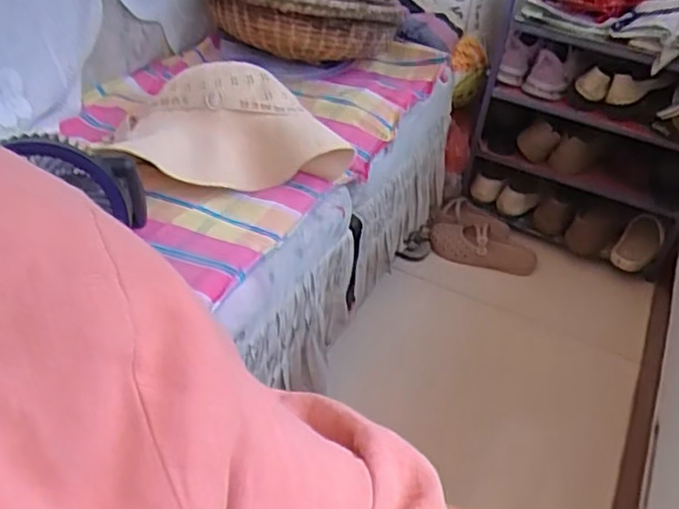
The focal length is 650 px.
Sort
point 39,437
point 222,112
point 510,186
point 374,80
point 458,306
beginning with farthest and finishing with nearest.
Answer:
point 510,186 → point 458,306 → point 374,80 → point 222,112 → point 39,437

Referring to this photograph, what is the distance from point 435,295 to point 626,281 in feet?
1.61

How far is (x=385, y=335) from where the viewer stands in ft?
5.47

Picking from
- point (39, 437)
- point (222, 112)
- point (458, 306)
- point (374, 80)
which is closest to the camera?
point (39, 437)

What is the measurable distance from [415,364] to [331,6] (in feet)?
3.02

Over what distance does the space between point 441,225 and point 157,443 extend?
154.4 cm

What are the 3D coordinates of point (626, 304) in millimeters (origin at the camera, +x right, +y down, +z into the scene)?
(665, 117, 1518)

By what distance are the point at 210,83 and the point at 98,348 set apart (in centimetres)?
79.4

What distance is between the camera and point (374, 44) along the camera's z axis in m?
1.27

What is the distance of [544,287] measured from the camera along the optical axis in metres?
1.62

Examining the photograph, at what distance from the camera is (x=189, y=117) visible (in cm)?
94.6

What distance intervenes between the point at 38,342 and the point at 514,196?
67.17 inches

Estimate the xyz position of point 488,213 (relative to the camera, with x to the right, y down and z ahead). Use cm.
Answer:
(41.3, -11.2, 180.8)

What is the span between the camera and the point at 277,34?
1.12 m

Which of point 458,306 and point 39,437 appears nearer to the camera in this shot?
point 39,437

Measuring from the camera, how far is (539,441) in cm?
159.9

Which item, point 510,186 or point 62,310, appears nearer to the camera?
point 62,310

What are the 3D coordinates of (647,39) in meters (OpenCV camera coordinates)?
(0.708, -0.494, 1.505)

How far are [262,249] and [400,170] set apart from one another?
0.56 metres

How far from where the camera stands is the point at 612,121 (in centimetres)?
159.6

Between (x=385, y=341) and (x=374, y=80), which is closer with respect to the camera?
(x=374, y=80)

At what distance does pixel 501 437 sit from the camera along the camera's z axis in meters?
1.64

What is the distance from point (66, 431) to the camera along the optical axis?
18.4cm
